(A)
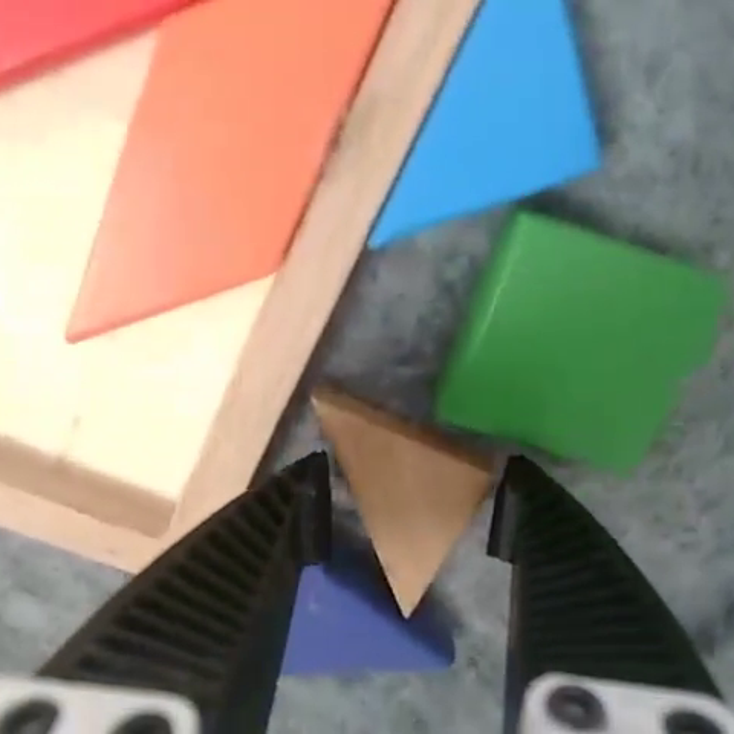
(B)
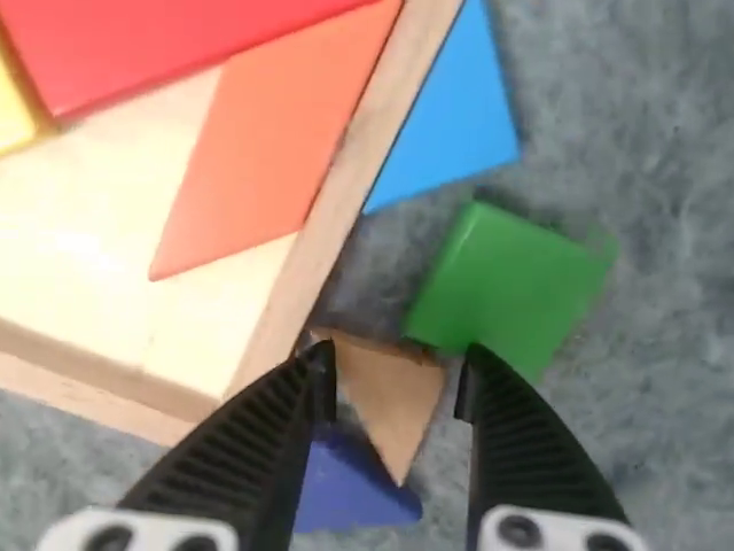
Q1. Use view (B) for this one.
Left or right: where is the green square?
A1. Right

